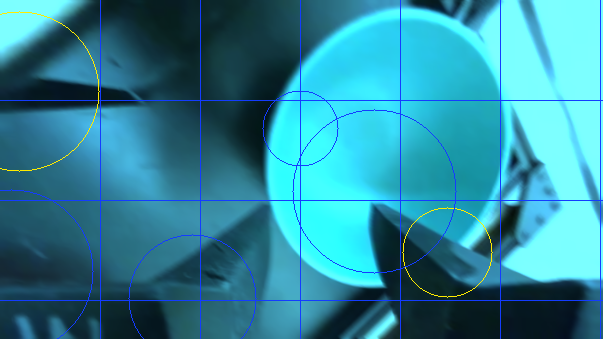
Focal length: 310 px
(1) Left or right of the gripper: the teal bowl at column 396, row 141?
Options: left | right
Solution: right
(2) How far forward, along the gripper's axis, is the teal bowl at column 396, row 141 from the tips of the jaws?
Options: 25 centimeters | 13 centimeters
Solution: 13 centimeters
